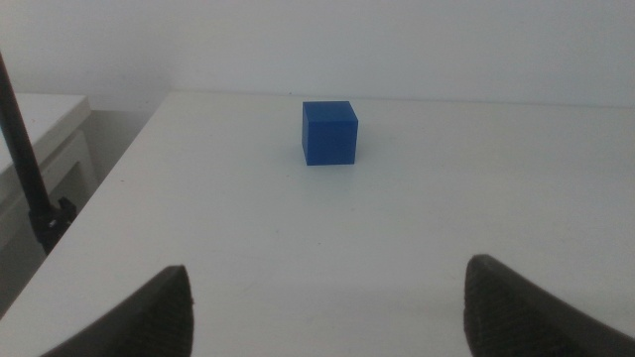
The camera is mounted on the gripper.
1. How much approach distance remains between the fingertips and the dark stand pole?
about 321 millimetres
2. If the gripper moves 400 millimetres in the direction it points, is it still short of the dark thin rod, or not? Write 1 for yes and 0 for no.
0
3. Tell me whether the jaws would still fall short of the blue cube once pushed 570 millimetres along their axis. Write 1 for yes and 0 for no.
0
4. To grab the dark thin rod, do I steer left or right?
left
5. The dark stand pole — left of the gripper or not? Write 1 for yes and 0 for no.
1
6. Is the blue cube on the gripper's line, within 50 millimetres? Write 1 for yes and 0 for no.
1
